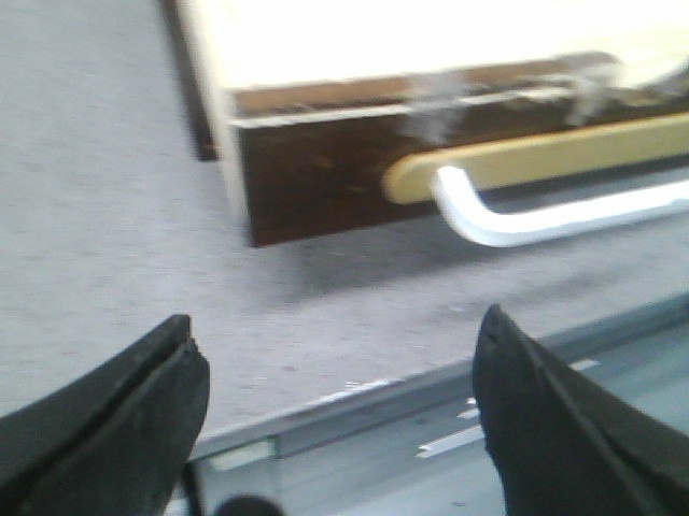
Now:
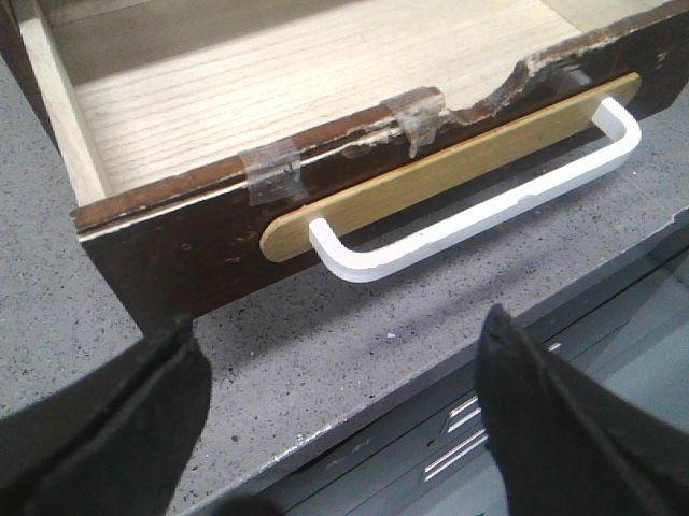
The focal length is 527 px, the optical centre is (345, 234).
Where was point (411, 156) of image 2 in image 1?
[570, 124]
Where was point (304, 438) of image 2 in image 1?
[354, 385]
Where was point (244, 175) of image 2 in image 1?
[405, 98]
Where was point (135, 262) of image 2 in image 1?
[272, 165]
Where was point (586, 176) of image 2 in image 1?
out of view
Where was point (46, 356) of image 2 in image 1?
[117, 244]
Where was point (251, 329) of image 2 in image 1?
[318, 268]
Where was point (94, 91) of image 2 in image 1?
out of view
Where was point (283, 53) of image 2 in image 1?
out of view
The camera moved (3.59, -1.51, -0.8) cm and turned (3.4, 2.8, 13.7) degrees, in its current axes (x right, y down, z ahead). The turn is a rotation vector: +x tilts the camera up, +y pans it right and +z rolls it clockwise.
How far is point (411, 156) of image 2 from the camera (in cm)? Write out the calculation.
Same point in image 1: (570, 124)
Lens distortion: small
Without the rotation = (570, 124) rotated by (-3.4, -2.8, -13.7) degrees = (510, 112)
Parallax in x = 510 - 411 = 99 px
Pixels from centre = 510 - 345 = 165 px
Depth = (focal length × move right - pixels from centre × move ahead) / parallax = (527 × 3.59 - 165 × (-0.8)) / 99 = (1891.93 - (-132)) / 99 = 2023.93 / 99 = 20.4 cm
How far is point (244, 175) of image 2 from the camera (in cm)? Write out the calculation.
Same point in image 1: (405, 98)
Lens distortion: small
Without the rotation = (405, 98) rotated by (-3.4, -2.8, -13.7) degrees = (349, 124)
Parallax in x = 349 - 244 = 105 px
Pixels from centre = 349 - 345 = 4 px
Depth = (focal length × move right - pixels from centre × move ahead) / parallax = (527 × 3.59 - 4 × (-0.8)) / 105 = (1891.93 - (-3.2)) / 105 = 1895.13 / 105 = 18.0 cm
